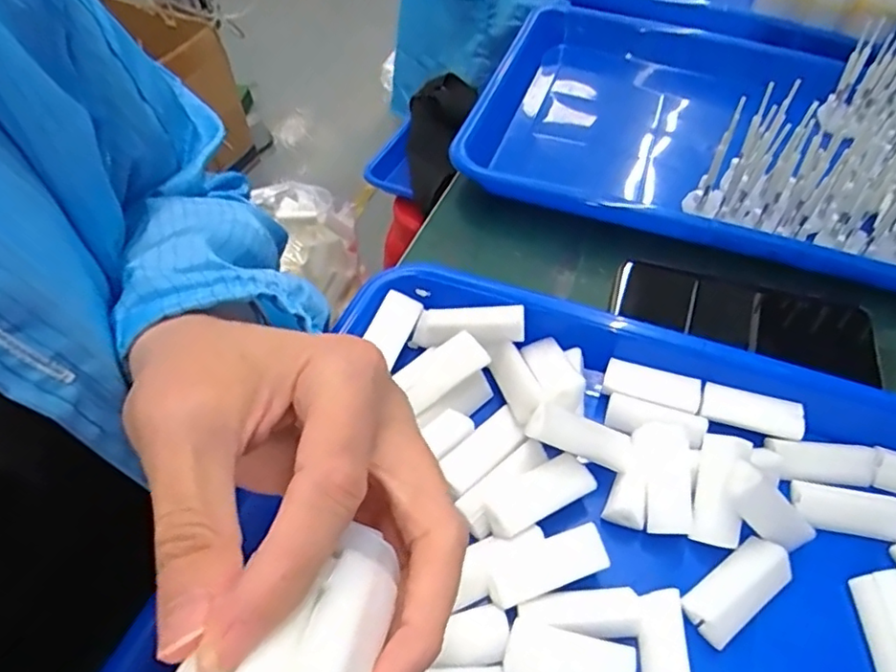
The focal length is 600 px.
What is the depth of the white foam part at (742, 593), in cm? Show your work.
Endpoints: (782, 547), (698, 632)
Real size ≈ 4.7 cm
Size in the image = √((782 - 698)² + (632 - 547)²) = 120 px
Depth = focal length · real size / size in the image = 600 · 4.7 / 120 = 23.5 cm
